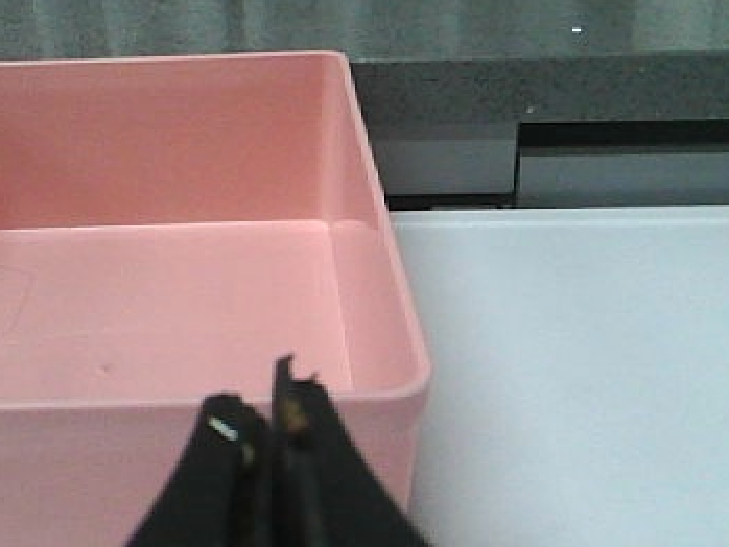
[request] For this image, determine the depth of the spot at pixel (324, 497). No need to be exact. Reply in plain English.
[reply] 4 in.
[request] For this image, determine the depth of the spot at pixel (491, 370). No need to be exact. Reply in plain English.
[reply] 19 in.
[request] For this image, determine the depth of the spot at pixel (636, 518). No need to be exact. Reply in plain English.
[reply] 15 in.
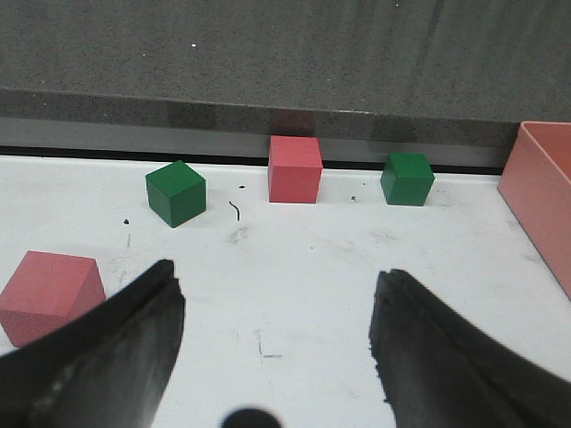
[request] For this image, determine the depth of the spot at pixel (318, 166). No need to be exact. Reply in plain English.
[reply] 21 in.
[request] For this image, determine the depth of the spot at pixel (111, 29). No need to be exact. Reply in plain English.
[reply] 26 in.
[request] For this image, determine the depth of the spot at pixel (19, 67). No need to be exact. Reply in plain English.
[reply] 22 in.
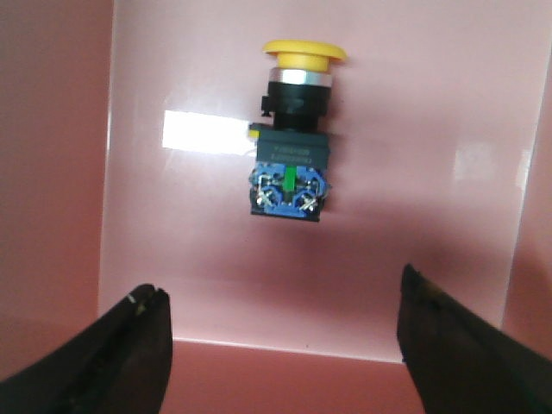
[request] For this image, determine the depth of the spot at pixel (289, 126). No need to be exact. Reply in plain English.
[reply] 7 in.
[request] For this image, determine the depth of the spot at pixel (395, 136). No need to be exact. Reply in plain English.
[reply] 9 in.
[request] For this image, determine the depth of the spot at pixel (417, 198). No need to be exact. Reply in plain English.
[reply] 9 in.
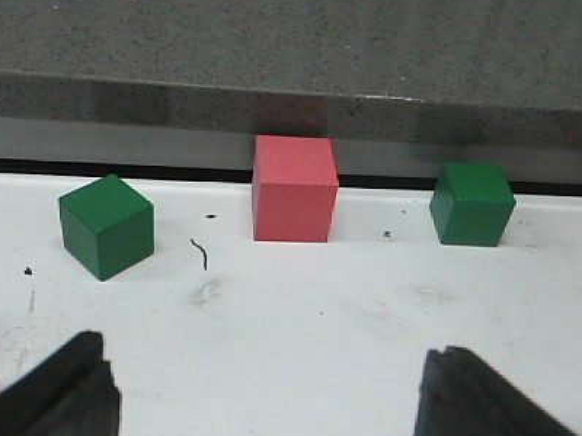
[request] For this image, determine the depth of the spot at pixel (114, 336). No need to be exact. Reply in plain English.
[reply] 19 in.
[request] For this image, determine the depth of the spot at pixel (437, 378). No need to be exact. Reply in plain English.
[reply] 4 in.
[request] For this image, determine the depth of the spot at pixel (377, 87). No need to be exact. Reply in plain English.
[reply] 23 in.
